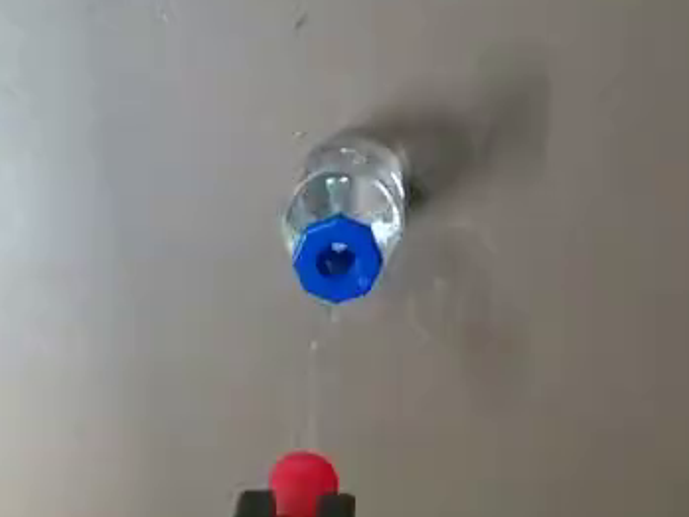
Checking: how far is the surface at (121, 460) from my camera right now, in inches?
Looks like 19.1 inches.

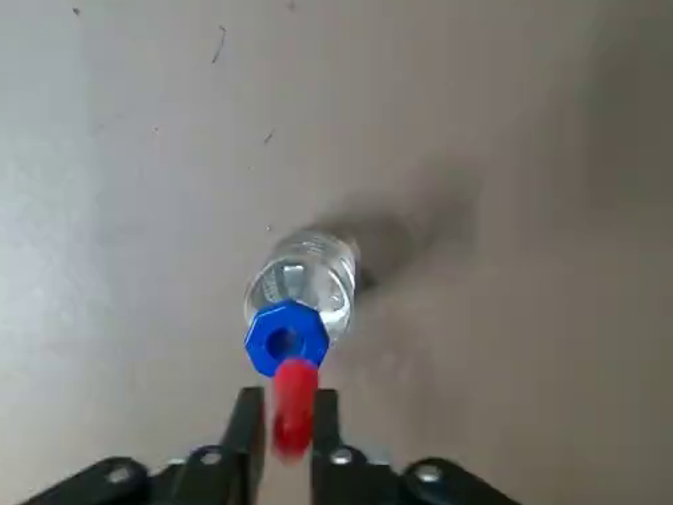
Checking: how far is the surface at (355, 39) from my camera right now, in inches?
Looks like 11.2 inches.

